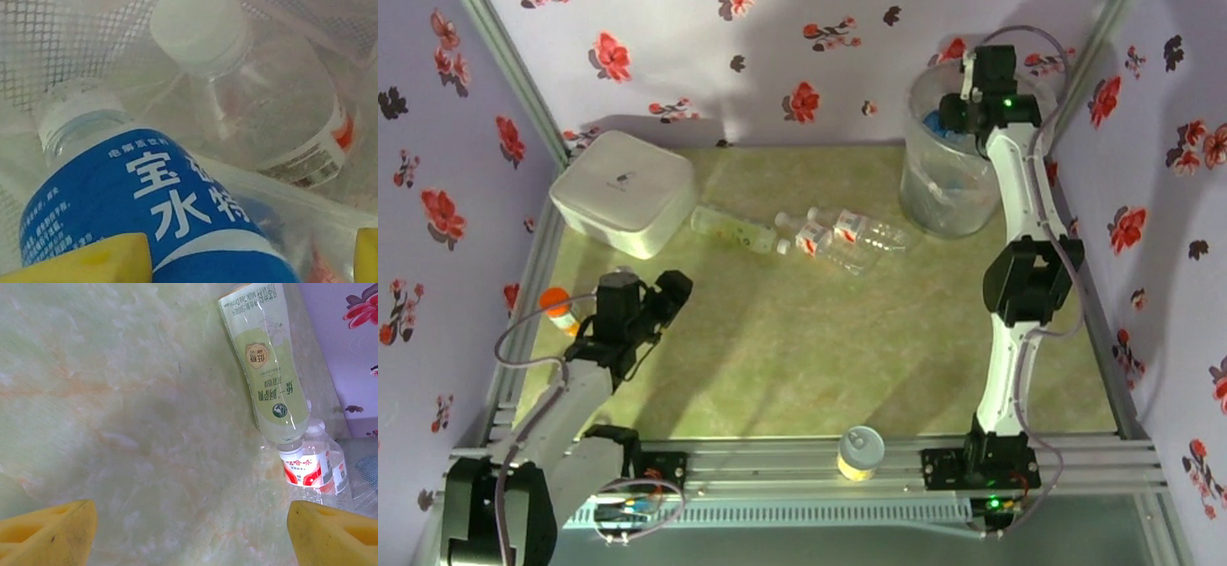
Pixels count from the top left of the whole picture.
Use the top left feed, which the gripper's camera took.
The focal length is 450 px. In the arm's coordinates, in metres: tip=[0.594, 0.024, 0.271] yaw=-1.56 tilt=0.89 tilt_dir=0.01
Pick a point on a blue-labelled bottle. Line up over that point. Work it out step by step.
Blue-labelled bottle: pixel (161, 250)
Going straight down, the gripper lands at: (252, 253)
Gap right in the image ~ -0.019 m
Gap up in the image ~ 0.001 m
Image right, in the arm's axes = (cos(yaw), sin(yaw)) = (cos(-1.56), sin(-1.56)) = (0.011, -1.000)
Image up, in the arm's axes = (-sin(yaw), cos(yaw)) = (1.000, 0.011)
Move = gap right * image right + gap up * image up = -0.019 * (0.011, -1.000) + 0.001 * (1.000, 0.011) = (0.001, 0.019) m
Goal = tip + move = (0.594, 0.024) + (0.001, 0.019) = (0.595, 0.043) m
Length of the move = sqrt(0.001**2 + 0.019**2) = 0.019 m
Already lined up (within 0.02 m)? 0.019 < 0.02, so yes
